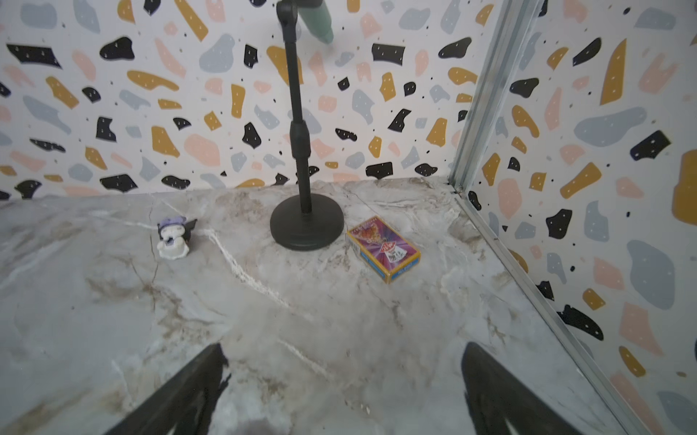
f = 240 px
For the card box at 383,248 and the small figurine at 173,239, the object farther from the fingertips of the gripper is the small figurine.
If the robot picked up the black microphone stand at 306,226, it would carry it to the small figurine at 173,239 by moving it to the left in the frame.
